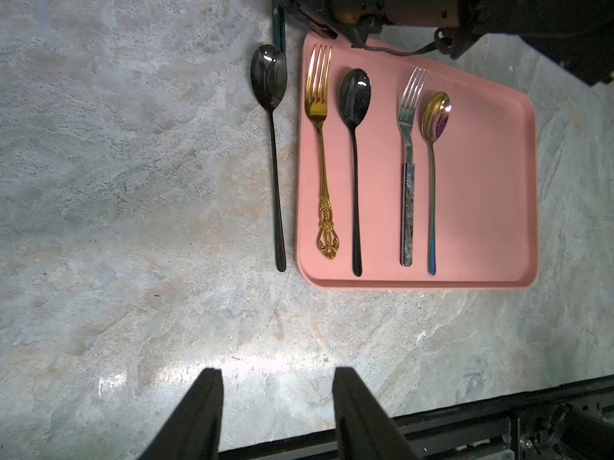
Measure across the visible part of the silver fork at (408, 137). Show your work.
Physical span ~ 20.2 cm
Edge pixels: (400, 234), (414, 69)
Span in the image = sqrt((414 - 400)**2 + (234 - 69)**2) = 166 px
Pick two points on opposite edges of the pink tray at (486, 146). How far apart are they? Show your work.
Physical span ~ 28.0 cm
Edge pixels: (416, 288), (422, 57)
Span in the image = sqrt((422 - 416)**2 + (288 - 57)**2) = 231 px
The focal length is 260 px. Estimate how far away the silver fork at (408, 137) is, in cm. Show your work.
Depth = focal length * physical span / span in the image = 260 * 20.2 / 166 = 31.6 cm
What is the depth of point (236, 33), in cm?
26.6
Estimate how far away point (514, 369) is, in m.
0.36
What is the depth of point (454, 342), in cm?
33.3
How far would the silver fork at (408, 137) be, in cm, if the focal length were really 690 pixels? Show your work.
Depth = focal length * physical span / span in the image = 690 * 20.2 / 166 = 84.0 cm
